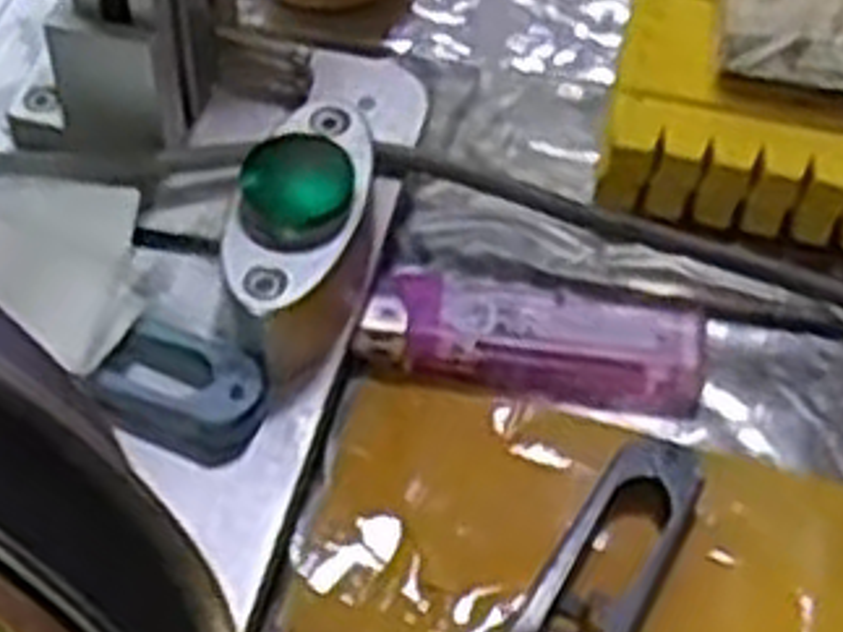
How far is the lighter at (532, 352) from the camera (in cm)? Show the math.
Edge pixels: (366, 312), (704, 370)
Real size ~ 7.6 cm
Size in pixels = sqrt((704 - 366)**2 + (370 - 312)**2) = 343 px
Focal length ~ 1630 px
Depth = focal length * real size / size in pixels = 1630 * 7.6 / 343 = 36.1 cm
